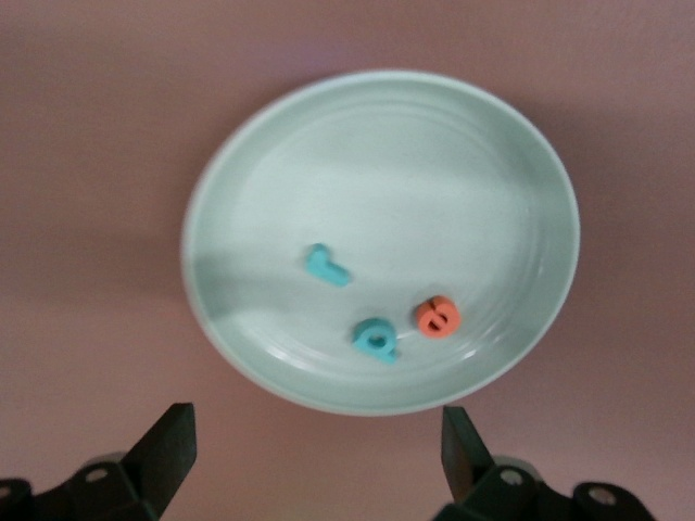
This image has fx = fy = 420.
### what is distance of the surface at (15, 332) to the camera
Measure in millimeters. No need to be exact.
260

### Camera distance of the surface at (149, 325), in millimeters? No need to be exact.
259

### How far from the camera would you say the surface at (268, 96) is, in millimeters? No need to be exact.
195

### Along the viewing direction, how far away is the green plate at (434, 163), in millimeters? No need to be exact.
205

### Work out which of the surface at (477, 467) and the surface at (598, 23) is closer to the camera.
surface at (477, 467)

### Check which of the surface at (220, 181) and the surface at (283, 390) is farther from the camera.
surface at (283, 390)

